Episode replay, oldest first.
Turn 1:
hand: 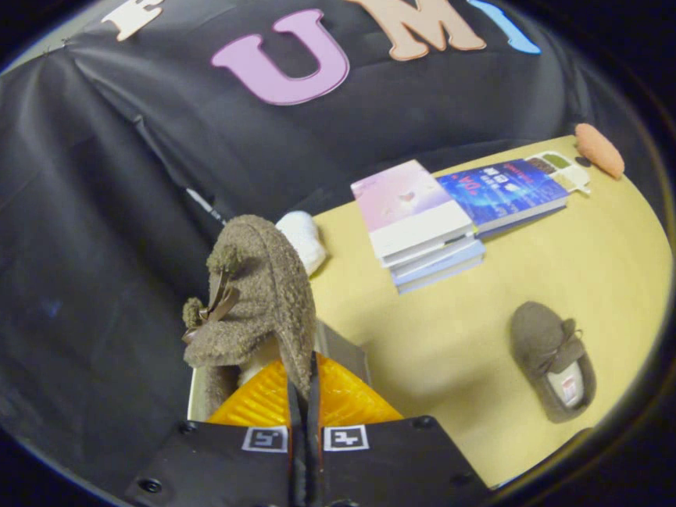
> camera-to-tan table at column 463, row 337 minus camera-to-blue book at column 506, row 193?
-7.2 centimetres.
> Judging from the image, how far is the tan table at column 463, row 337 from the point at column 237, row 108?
80.5 centimetres.
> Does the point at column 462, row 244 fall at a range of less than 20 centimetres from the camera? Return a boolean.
False
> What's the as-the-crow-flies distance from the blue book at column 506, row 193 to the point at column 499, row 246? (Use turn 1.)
12.5 centimetres.
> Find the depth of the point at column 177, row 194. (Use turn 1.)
63.5 centimetres.
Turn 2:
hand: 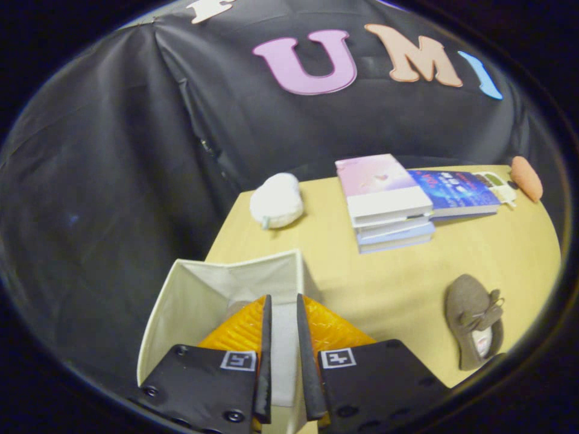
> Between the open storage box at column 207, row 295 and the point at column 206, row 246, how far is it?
40.6 centimetres.
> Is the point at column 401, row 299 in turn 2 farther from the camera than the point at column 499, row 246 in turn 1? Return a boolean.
False
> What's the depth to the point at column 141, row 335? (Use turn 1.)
41.6 centimetres.
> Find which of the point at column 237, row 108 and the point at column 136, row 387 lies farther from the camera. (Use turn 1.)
The point at column 237, row 108.
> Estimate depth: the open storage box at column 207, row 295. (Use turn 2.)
30.2 centimetres.
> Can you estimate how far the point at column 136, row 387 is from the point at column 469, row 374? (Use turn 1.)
63.8 centimetres.
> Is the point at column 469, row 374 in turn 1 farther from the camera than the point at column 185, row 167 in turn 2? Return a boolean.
False
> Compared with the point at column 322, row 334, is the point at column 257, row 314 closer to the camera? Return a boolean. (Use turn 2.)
False
